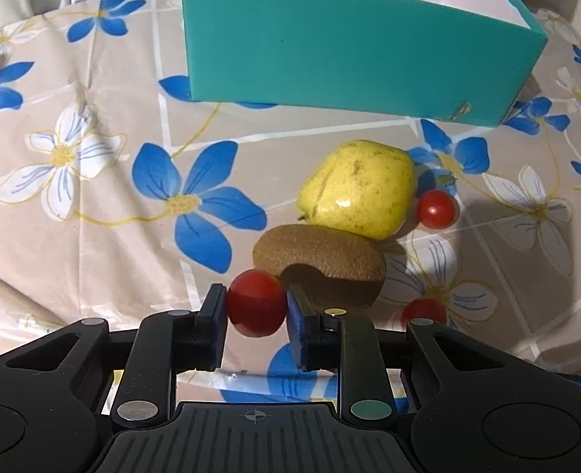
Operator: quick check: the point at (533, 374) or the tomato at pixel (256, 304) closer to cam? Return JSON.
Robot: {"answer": "point at (533, 374)"}
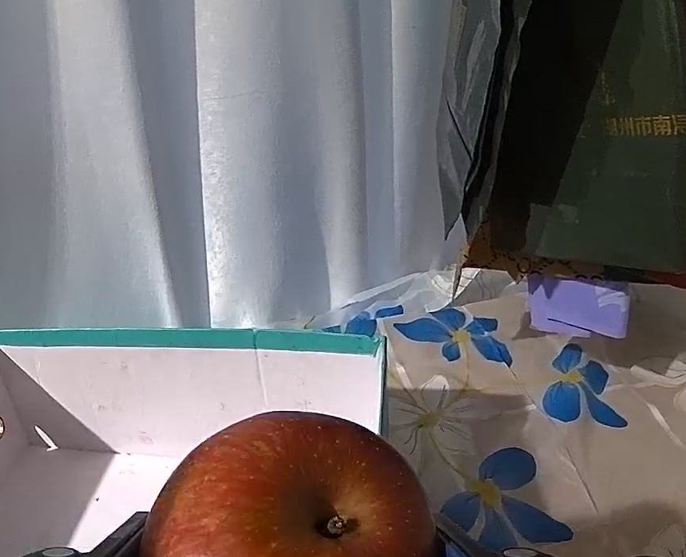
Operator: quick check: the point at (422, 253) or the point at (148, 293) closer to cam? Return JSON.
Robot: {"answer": "point at (148, 293)"}
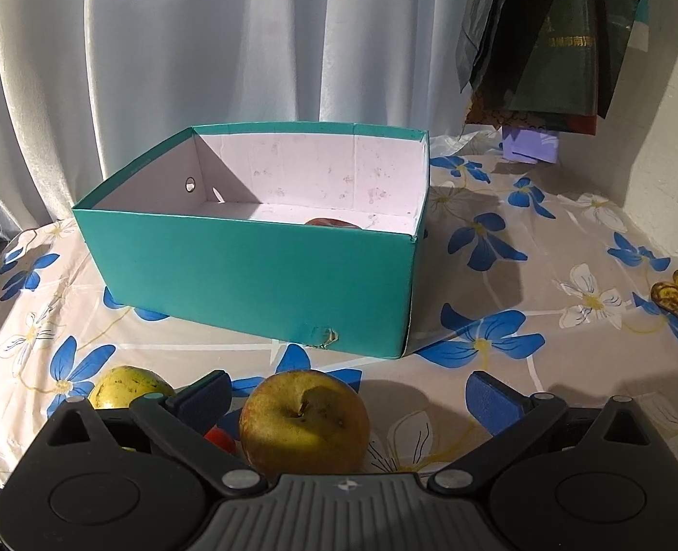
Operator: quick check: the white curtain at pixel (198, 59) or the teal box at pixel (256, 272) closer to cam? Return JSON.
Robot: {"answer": "teal box"}
